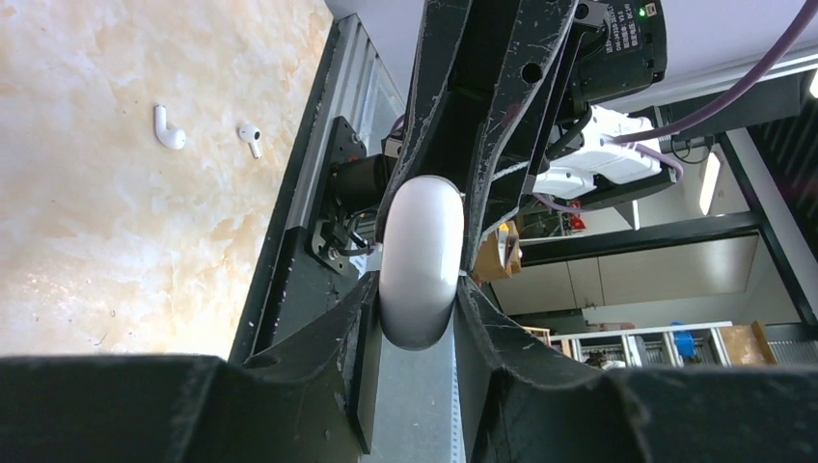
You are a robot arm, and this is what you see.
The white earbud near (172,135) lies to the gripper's left.
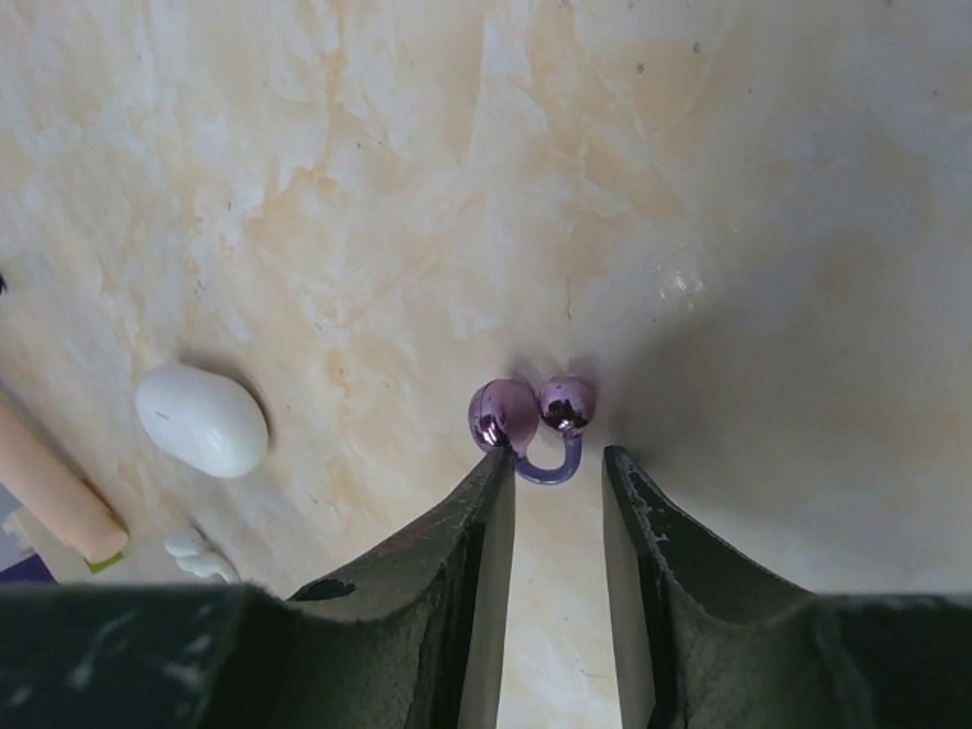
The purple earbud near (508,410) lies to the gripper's left.
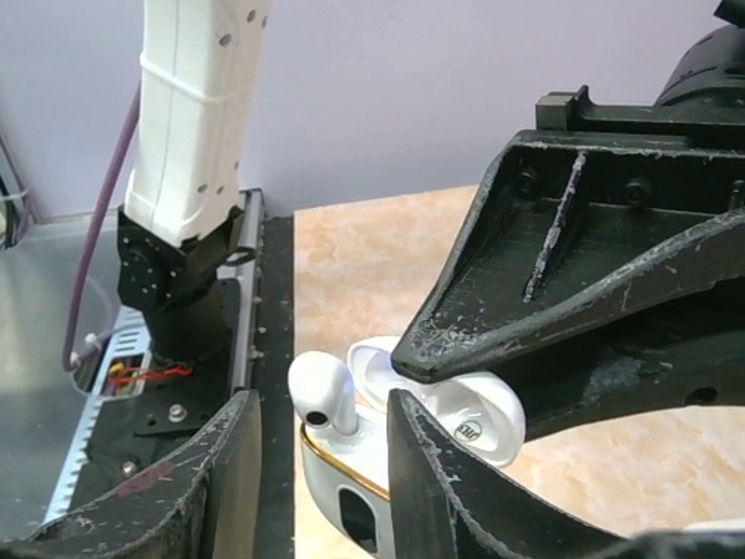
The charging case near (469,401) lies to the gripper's right.
